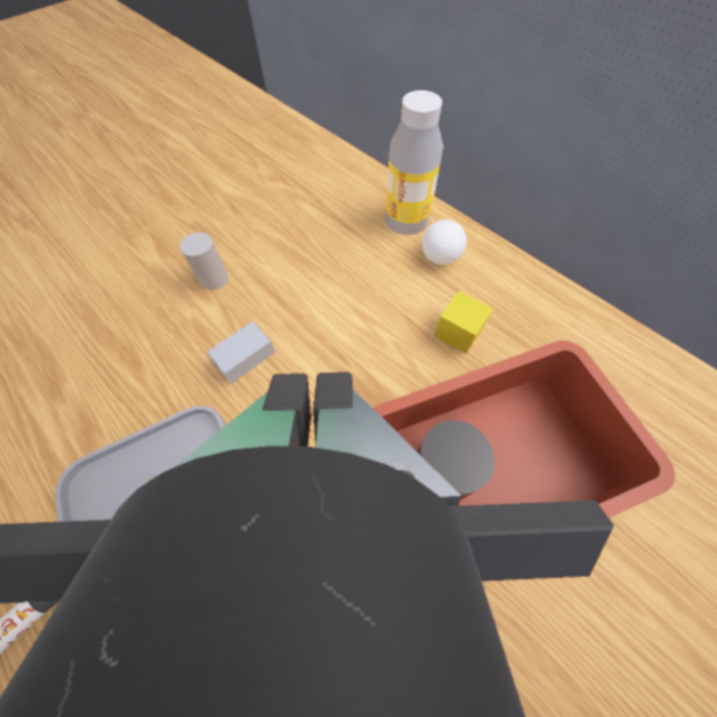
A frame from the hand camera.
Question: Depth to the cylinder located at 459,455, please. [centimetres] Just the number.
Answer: 22.2

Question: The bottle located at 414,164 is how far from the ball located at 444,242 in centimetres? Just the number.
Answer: 6.9

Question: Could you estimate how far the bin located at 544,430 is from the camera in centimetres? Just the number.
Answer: 27.6

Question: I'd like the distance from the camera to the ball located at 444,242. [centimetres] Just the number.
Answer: 32.4

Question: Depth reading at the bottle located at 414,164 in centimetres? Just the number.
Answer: 30.6

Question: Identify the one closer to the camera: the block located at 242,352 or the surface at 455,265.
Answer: block located at 242,352

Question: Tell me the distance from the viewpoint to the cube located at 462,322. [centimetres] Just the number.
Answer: 28.9

